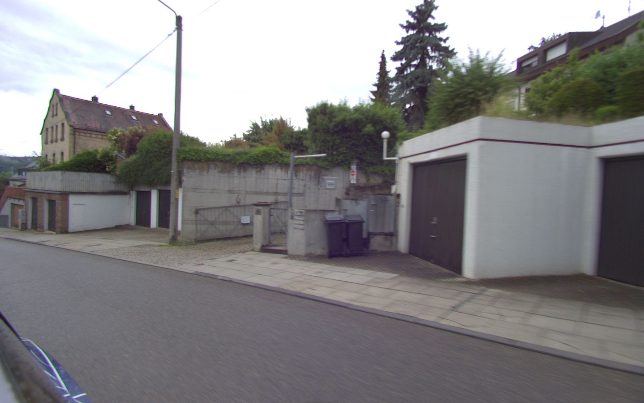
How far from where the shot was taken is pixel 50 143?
38.6 m

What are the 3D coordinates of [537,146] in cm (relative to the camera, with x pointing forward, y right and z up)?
(603, 396, 95)

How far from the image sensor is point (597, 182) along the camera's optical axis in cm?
619

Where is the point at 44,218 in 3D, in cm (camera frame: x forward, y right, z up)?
(2266, -1848, -118)

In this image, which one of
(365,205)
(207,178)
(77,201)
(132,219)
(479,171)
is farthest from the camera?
(132,219)

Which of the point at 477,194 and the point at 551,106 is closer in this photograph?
the point at 477,194

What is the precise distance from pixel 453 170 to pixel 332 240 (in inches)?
126

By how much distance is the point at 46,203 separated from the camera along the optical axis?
895 inches

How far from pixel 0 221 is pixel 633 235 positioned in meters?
43.4

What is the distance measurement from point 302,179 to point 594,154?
28.6 feet

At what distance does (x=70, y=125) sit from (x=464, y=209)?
4043 centimetres

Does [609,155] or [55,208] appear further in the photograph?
[55,208]

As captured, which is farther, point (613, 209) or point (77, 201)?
point (77, 201)

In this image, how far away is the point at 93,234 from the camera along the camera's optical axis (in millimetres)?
18259

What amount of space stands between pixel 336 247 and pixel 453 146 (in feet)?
11.4

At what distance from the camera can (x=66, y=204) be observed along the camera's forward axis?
20.6 metres

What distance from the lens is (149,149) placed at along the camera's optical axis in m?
20.3

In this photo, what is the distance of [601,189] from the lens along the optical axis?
614 cm

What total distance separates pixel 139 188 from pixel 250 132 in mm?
12751

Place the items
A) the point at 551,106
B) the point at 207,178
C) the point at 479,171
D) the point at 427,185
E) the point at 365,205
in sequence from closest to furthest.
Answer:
the point at 479,171 → the point at 427,185 → the point at 365,205 → the point at 551,106 → the point at 207,178

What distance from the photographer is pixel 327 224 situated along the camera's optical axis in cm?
829

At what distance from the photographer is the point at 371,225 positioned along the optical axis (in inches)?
346

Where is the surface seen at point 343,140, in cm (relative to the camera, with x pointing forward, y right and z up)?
(1286, 101, 222)
